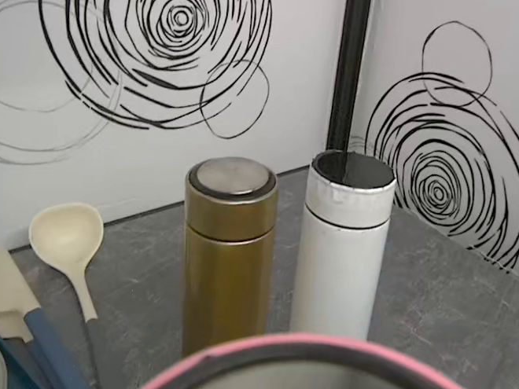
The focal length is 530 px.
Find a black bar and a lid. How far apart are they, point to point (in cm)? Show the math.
Black bar: at (355, 4), depth ≈ 85.9 cm
Lid: at (229, 185), depth ≈ 34.5 cm
Offset in the image plane ≈ 27.8 cm
Depth offset = 85.9 - 34.5 = 51.4 cm
Total distance = sqrt(offset in the image plane^2 + depth offset^2) = sqrt(27.8^2 + 51.4^2) = 58.4 cm
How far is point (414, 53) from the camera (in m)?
0.820
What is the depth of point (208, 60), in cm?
74.7
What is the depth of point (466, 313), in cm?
60.8
